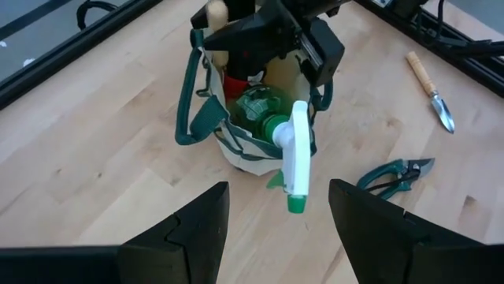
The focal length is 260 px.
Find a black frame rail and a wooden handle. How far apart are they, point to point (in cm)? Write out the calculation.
Black frame rail: at (471, 54), depth ≈ 48.9 cm
Wooden handle: at (429, 87), depth ≈ 47.3 cm
Gap in the image plane ≈ 11.4 cm
Depth gap = 48.9 − 47.3 = 1.6 cm
Distance = √(gap in the image plane² + depth gap²) = √(11.4² + 1.6²) = 11.5 cm
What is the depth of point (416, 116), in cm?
45.7
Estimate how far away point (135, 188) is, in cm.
33.6
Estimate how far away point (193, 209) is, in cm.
7.8
